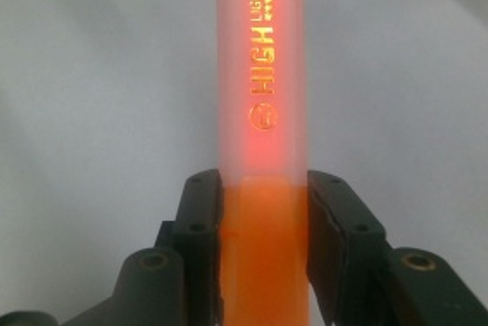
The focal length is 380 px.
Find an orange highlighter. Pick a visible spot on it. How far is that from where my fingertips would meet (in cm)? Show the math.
Where the fingertips would meet: at (258, 199), depth ~ 11.2 cm
Orange highlighter: at (262, 168), depth ~ 7.9 cm
Forward = object depth - fingertip depth = 7.9 - 11.2 = -3.3 cm
Right of the fingertips ~ -0.2 cm
Down from the fingertips ~ -0.8 cm
Distance = sqrt(forward**2 + right**2 + down**2) = sqrt((-3.3)**2 + (-0.2)**2 + (-0.8)**2) = 3.4 cm
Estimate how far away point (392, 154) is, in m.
0.167
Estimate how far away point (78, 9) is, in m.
0.209
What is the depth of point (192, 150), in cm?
17.4
